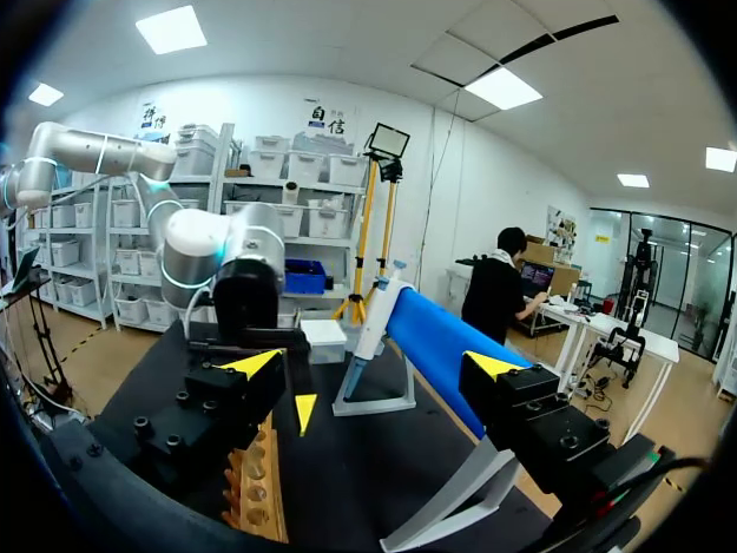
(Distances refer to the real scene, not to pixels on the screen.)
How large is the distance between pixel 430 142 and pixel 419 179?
1.618 ft

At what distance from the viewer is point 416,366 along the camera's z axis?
252mm

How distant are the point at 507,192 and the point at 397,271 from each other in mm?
3381

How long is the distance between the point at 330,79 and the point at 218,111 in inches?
47.37

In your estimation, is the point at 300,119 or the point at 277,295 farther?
the point at 300,119

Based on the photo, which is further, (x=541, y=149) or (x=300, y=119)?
(x=541, y=149)

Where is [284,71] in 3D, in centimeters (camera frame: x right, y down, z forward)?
(-86.8, -205.9, 176.9)

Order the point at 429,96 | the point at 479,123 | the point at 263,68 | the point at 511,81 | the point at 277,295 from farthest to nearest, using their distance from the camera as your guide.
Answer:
the point at 479,123 → the point at 429,96 → the point at 263,68 → the point at 511,81 → the point at 277,295

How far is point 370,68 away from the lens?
175.2cm

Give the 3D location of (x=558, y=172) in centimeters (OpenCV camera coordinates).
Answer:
(338.9, -182.1, 319.1)

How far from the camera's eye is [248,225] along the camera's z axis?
34.5 cm

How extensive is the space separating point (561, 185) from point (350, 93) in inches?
153.24

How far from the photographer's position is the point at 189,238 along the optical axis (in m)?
0.30

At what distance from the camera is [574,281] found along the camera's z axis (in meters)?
2.61

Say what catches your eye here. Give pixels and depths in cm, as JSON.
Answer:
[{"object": "pipette", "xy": [359, 367], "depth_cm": 34.4}]

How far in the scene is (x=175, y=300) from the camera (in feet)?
1.09

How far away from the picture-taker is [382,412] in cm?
43.3

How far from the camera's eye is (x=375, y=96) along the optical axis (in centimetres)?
214.6
